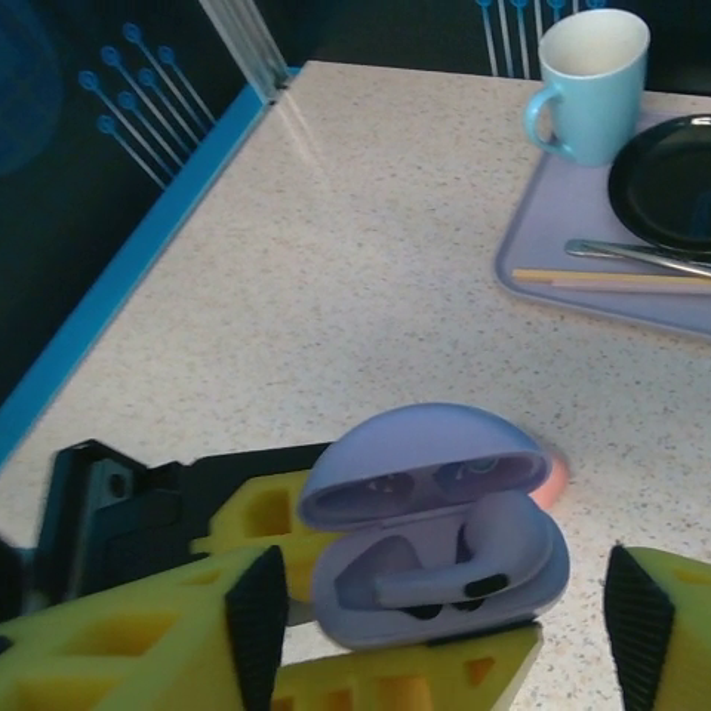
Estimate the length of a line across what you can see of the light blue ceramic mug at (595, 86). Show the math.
Actual size ≈ 8.2 cm
Edges: (543, 76), (640, 96)
Size in the image = √((640 − 543)² + (96 − 76)²) = 99 px
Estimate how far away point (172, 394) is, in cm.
52.8
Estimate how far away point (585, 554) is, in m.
0.378
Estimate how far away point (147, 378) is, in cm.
54.6
